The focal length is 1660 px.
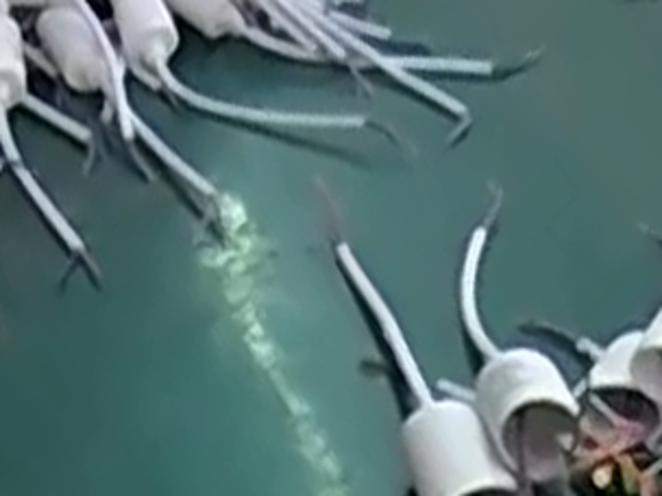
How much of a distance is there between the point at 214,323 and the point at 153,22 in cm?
23.9

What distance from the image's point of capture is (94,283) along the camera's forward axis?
2.150 feet

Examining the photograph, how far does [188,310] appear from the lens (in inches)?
24.89

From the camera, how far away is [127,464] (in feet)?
1.83

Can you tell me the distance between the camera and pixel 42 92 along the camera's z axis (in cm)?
81.0

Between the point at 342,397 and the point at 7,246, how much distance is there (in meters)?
0.17

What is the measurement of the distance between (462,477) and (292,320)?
0.14 metres

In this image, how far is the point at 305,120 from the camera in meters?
0.78

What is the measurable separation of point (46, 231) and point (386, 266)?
141 millimetres

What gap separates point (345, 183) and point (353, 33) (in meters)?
0.15

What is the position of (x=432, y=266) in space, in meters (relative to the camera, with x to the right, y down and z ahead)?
(0.039, 0.007, 0.653)

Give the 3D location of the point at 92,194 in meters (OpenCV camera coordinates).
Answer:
(-0.105, -0.023, 0.725)

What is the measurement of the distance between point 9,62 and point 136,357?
0.25 meters

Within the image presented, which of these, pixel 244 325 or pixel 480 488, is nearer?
pixel 480 488

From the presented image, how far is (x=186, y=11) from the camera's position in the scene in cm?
86.5

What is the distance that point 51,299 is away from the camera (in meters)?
0.64

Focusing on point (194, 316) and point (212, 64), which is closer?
point (194, 316)

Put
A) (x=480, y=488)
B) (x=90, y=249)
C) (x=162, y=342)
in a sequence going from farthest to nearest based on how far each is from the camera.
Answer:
1. (x=90, y=249)
2. (x=162, y=342)
3. (x=480, y=488)

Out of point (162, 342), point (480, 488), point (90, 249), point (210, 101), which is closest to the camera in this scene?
point (480, 488)

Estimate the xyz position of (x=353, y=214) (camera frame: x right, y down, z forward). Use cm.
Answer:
(1.0, -1.4, 69.9)

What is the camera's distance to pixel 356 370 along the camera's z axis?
596 mm

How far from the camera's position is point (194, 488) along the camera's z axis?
548 millimetres

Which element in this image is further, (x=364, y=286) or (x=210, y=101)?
(x=210, y=101)
